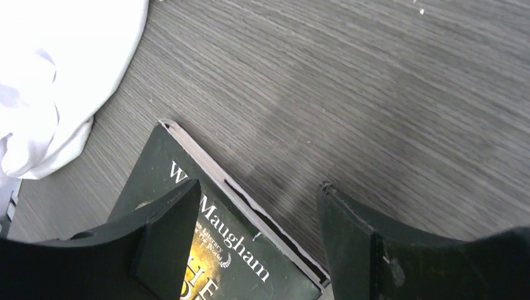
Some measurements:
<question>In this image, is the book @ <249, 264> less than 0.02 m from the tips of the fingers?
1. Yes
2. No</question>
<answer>2</answer>
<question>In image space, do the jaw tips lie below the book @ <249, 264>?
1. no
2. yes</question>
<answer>1</answer>
